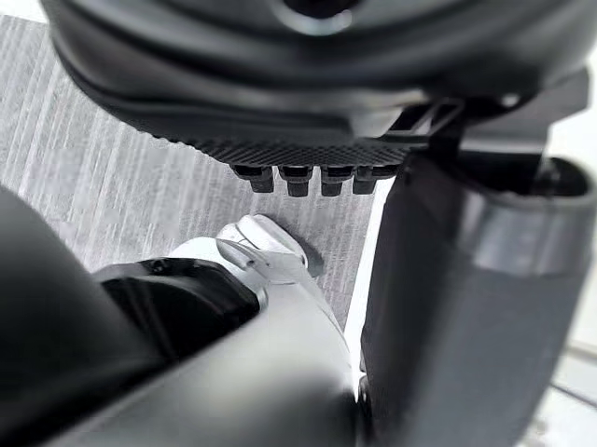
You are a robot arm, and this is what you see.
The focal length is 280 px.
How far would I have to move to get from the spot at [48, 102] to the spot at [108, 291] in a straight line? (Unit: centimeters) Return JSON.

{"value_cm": 77.5}

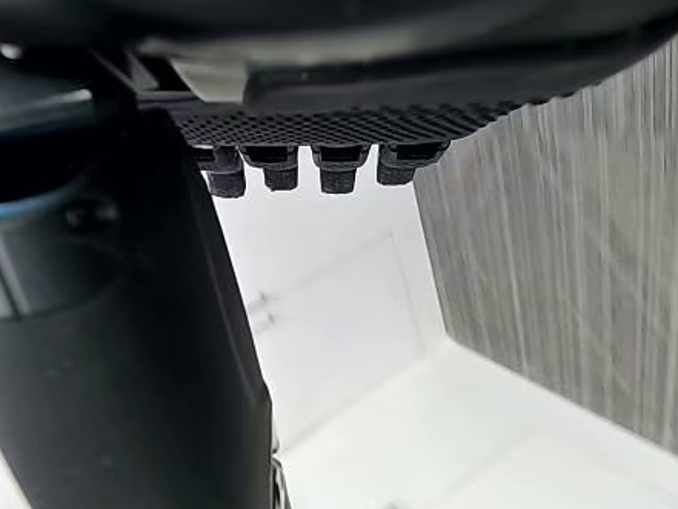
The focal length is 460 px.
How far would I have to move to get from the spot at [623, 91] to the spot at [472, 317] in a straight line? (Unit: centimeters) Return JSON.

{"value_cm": 72.5}

